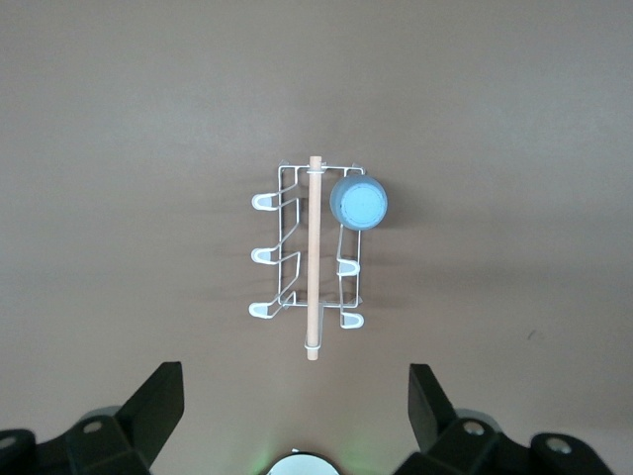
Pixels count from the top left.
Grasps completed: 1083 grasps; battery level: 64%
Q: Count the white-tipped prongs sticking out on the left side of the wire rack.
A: Three.
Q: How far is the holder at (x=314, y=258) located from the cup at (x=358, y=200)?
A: 0.086 m
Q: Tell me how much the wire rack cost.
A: Can't tell from the photo.
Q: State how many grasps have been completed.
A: 1083 grasps.
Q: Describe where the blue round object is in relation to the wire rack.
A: It is on the upper right part of the wire rack.
